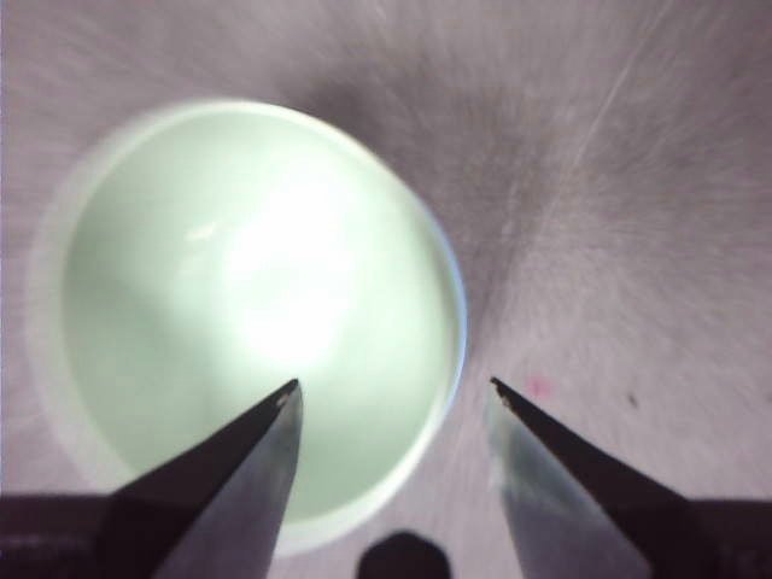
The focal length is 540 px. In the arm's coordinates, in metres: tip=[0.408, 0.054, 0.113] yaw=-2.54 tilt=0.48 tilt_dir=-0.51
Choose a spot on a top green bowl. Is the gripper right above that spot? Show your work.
Top green bowl: at (255, 314)
Spot straight below the gripper: (423, 375)
Offset right in the picture ≈ -0.081 m
Offset up in the picture ≈ 0.019 m
Picture right, in the arm's axes = (cos(yaw), sin(yaw)) = (cos(-2.54), sin(-2.54)) = (-0.824, -0.566)
Picture up, in the arm's axes = (-sin(yaw), cos(yaw)) = (0.566, -0.824)
Move = offset right * picture right + offset up * picture up = -0.081 * (-0.824, -0.566) + 0.019 * (0.566, -0.824) = (0.077, 0.030) m
Target = tip + move = (0.408, 0.054) + (0.077, 0.030) = (0.485, 0.084) m
Length of the move = sqrt(0.077^2 + 0.030^2) = 0.083 m
Lined up (within 0.02 m)? 0.083 >= 0.02, so no
